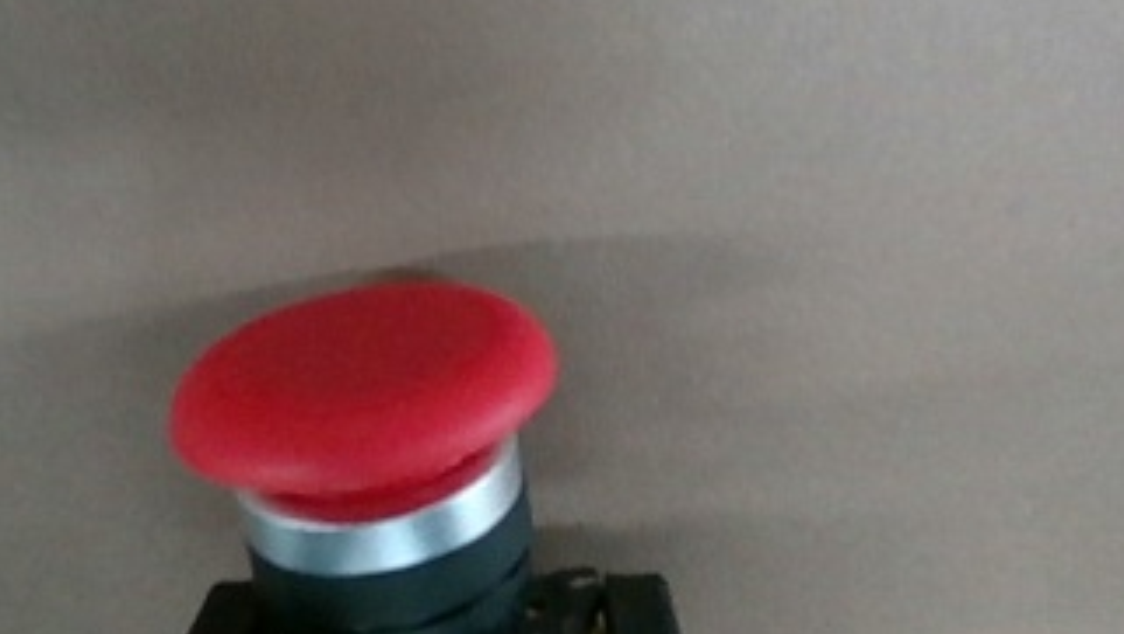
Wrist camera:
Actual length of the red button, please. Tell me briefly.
Maybe 1.6 inches.
